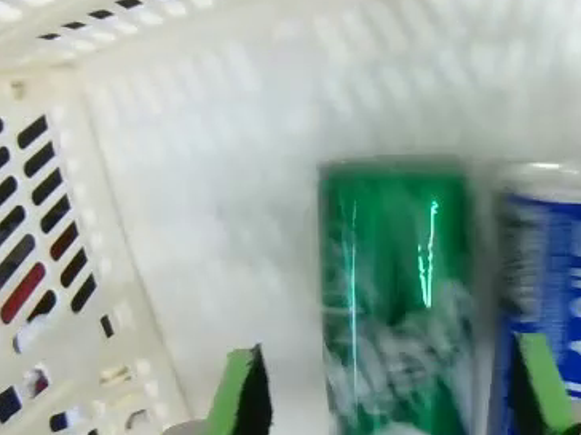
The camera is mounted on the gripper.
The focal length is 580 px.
The distance between the lens and the Shopping basket @ (243, 142) is 237 mm.
Comparing the green can @ (395, 332) and the point at (214, 335), the more distant object is the point at (214, 335).
From the viewpoint of this photo, the blue can @ (572, 301) is 164 mm away.
The point at (13, 80) lies at a distance from the blue can @ (572, 301) of about 222 mm.
The image puts the point at (117, 211) at a depth of 263 mm.
The z-distance from the camera to the point at (86, 249) is 247 mm.
